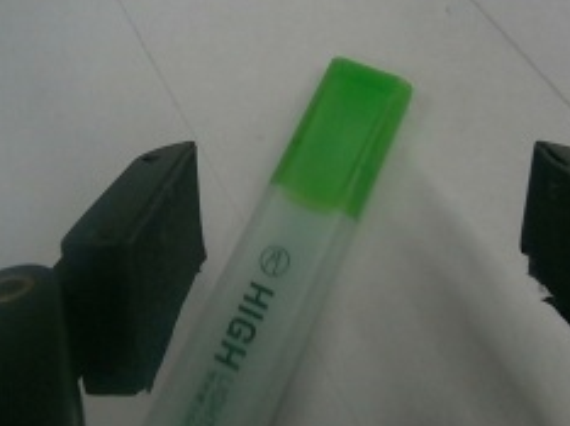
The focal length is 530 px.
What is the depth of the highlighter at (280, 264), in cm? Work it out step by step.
Actual size ~ 2.3 cm
Edge pixels: (239, 243), (328, 289)
Size in the image = sqrt((328 - 239)**2 + (289 - 243)**2) = 100 px
Depth = focal length * actual size / size in the image = 530 * 2.3 / 100 = 12.2 cm
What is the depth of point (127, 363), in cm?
6.9
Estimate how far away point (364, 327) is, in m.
0.129
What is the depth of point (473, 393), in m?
0.122
